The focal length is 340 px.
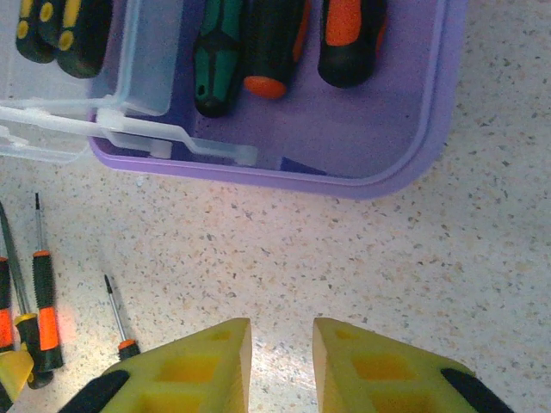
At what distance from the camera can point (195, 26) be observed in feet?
0.633

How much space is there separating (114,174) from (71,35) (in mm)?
132

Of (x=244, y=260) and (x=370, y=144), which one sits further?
(x=244, y=260)

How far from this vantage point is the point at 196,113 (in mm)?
214

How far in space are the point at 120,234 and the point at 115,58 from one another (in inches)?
5.56

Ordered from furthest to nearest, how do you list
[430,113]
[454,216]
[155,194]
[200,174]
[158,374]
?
[155,194]
[454,216]
[200,174]
[430,113]
[158,374]

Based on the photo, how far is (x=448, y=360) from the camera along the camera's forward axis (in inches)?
2.60

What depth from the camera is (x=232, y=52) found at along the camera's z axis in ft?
0.590

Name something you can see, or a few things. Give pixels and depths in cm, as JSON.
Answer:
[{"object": "case", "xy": [405, 172], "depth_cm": 9.9}]

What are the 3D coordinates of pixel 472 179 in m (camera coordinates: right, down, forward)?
(0.089, -0.014, 0.153)

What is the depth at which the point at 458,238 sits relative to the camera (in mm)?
154

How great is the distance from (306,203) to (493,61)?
0.109 meters

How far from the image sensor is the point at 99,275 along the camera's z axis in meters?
0.256

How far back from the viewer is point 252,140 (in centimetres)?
19.8

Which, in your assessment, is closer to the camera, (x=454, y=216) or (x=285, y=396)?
(x=454, y=216)

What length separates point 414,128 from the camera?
0.161 meters

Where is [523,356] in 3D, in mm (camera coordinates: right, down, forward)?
(106, 63, 143)

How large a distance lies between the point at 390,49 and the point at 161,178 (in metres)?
0.161
